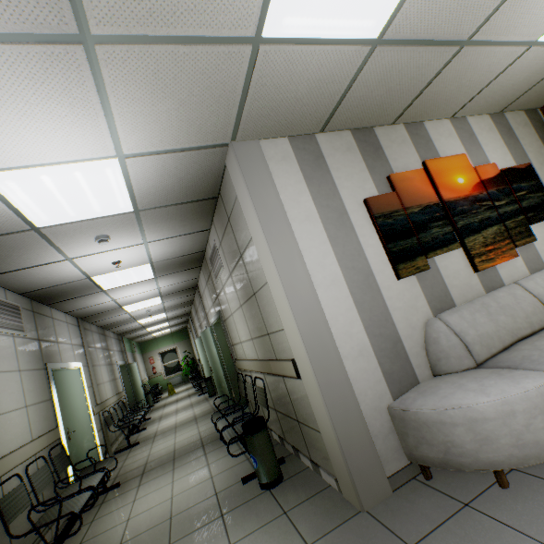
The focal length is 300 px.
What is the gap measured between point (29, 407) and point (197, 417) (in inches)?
172

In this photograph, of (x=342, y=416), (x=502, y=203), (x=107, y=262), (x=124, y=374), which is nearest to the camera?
(x=342, y=416)

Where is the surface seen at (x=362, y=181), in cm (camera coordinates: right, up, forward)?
(97, 97, 320)

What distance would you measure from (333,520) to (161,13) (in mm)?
3532

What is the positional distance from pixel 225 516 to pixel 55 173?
344cm

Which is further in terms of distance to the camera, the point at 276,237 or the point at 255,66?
the point at 276,237

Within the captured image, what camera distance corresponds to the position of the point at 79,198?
9.23 feet

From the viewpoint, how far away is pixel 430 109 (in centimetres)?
352

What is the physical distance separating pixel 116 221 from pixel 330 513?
3584 millimetres

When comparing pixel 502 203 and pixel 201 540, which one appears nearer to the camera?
pixel 201 540

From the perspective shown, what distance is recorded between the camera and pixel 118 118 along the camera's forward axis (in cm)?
212

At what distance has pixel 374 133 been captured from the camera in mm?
3454

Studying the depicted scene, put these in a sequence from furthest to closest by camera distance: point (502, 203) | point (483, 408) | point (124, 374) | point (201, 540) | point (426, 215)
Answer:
1. point (124, 374)
2. point (502, 203)
3. point (426, 215)
4. point (201, 540)
5. point (483, 408)

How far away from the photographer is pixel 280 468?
124 inches

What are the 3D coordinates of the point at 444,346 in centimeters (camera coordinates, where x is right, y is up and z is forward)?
(155, -67, 269)

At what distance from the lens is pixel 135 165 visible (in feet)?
8.71

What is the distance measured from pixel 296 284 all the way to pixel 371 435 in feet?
4.55

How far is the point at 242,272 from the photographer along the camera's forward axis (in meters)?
3.68

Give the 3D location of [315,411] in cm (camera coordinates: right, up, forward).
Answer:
(38, -122, 259)

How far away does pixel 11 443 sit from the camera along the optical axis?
3364 millimetres

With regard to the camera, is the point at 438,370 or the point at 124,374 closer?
the point at 438,370

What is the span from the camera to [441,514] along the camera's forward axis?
1988 millimetres

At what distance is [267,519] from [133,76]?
11.6 ft
